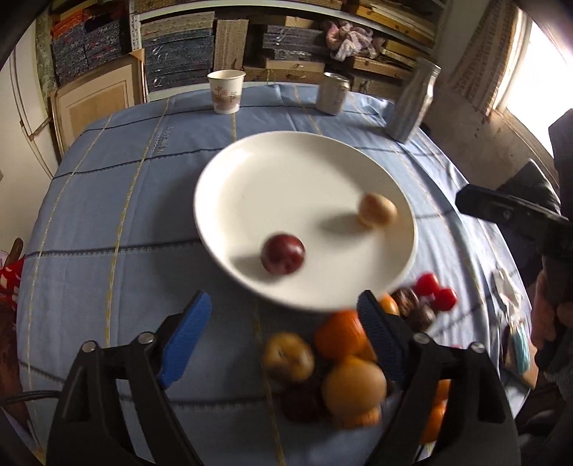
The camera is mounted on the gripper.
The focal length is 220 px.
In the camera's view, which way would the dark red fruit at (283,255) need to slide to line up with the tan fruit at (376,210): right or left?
right
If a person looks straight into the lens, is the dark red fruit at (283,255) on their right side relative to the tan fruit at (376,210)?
yes
